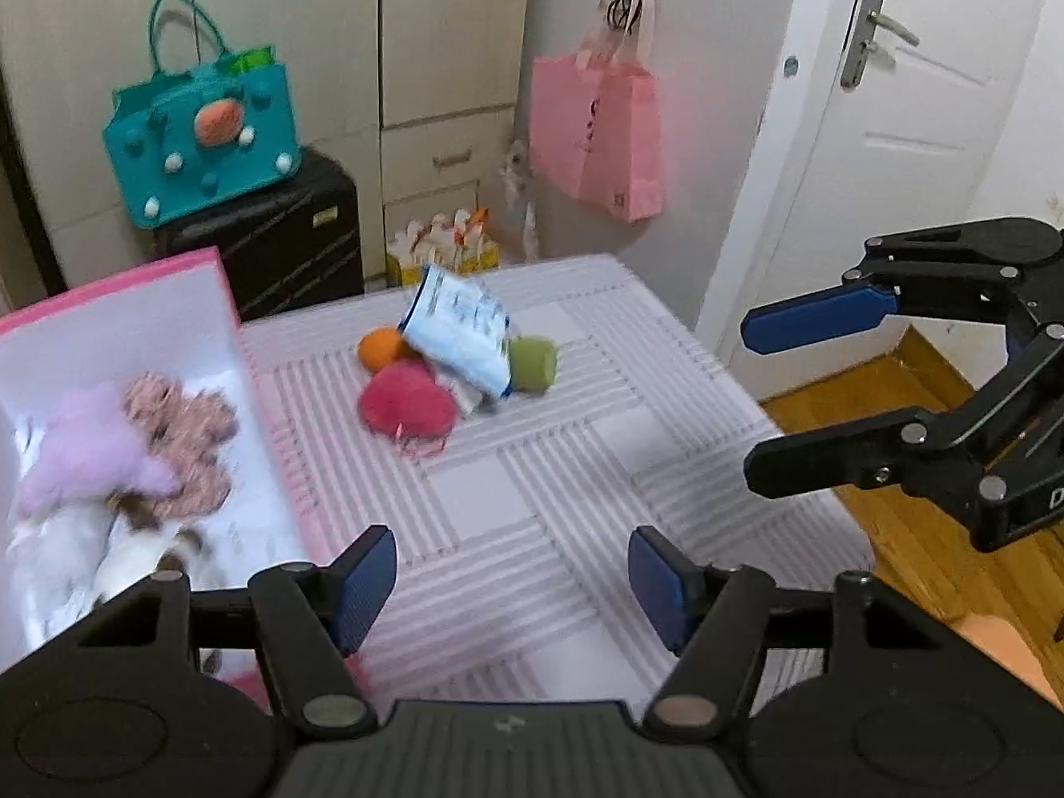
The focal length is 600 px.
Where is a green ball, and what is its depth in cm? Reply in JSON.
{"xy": [531, 363], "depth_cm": 42.6}
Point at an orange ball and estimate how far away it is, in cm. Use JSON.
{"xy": [380, 348], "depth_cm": 42.2}
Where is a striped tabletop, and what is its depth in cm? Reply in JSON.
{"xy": [579, 512], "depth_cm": 37.7}
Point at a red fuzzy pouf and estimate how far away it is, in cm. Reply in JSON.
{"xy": [406, 405], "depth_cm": 38.8}
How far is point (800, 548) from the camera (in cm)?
36.6
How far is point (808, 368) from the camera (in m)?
1.377
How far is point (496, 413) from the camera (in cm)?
43.1
